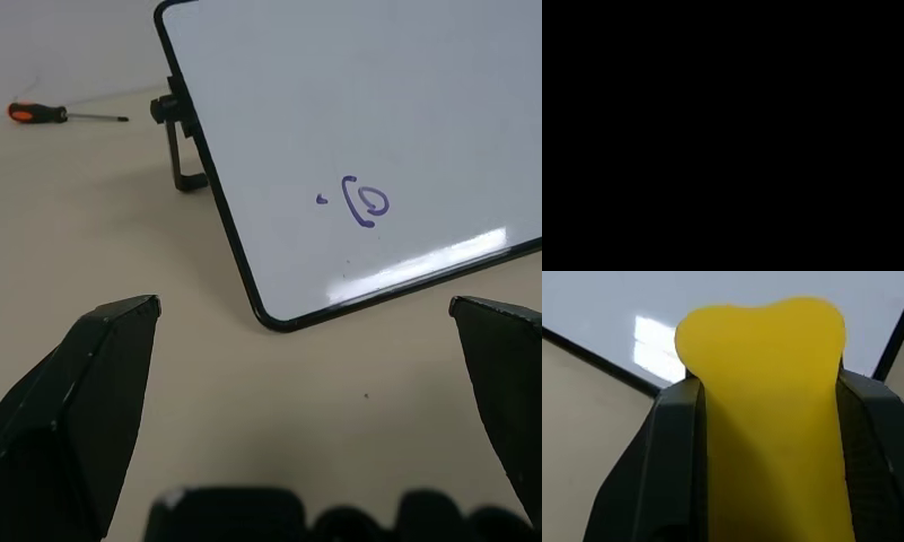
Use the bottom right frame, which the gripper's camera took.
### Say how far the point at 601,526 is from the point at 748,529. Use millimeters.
Approx. 32mm.

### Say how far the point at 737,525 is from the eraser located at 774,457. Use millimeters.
Approx. 14mm.

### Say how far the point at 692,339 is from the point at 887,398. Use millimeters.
Approx. 40mm.

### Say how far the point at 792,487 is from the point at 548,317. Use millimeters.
Approx. 198mm.

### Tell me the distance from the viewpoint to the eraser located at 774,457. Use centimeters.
Approx. 9.1cm.

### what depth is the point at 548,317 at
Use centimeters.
Approx. 24.7cm.

